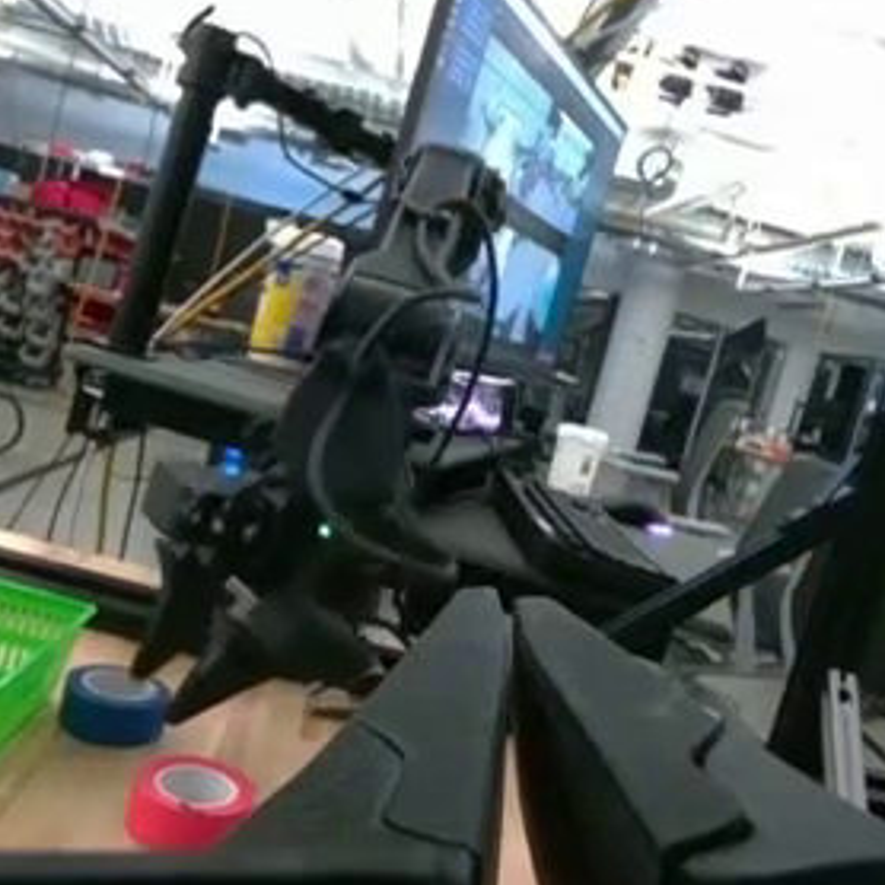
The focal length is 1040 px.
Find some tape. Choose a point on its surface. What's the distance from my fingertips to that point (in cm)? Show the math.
Where the fingertips would meet: at (509, 641), depth ~ 11.0 cm
Tape: at (109, 717), depth ~ 58.7 cm
Forward = object depth - fingertip depth = 58.7 - 11.0 = 47.7 cm
Right of the fingertips ~ -18.3 cm
Down from the fingertips ~ 12.8 cm
Total distance = sqrt(forward**2 + right**2 + down**2) = sqrt(47.7**2 + (-18.3)**2 + 12.8**2) = 52.7 cm
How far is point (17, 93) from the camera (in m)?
4.424
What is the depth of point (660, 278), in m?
4.414
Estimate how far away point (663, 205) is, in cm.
440.0
